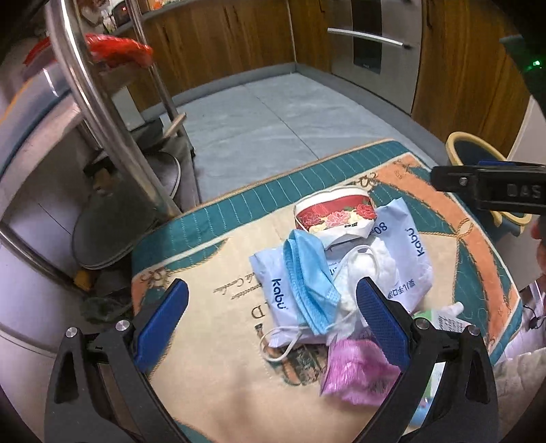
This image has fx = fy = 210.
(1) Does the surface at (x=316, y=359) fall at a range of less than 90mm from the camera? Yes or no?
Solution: no
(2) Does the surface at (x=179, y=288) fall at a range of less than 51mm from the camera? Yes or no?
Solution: no
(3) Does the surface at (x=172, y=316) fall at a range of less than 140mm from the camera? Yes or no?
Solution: yes
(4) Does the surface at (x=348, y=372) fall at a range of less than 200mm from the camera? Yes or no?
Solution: yes
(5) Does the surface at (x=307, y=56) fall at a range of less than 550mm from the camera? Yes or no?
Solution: no
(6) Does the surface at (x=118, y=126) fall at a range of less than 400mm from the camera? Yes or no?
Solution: yes
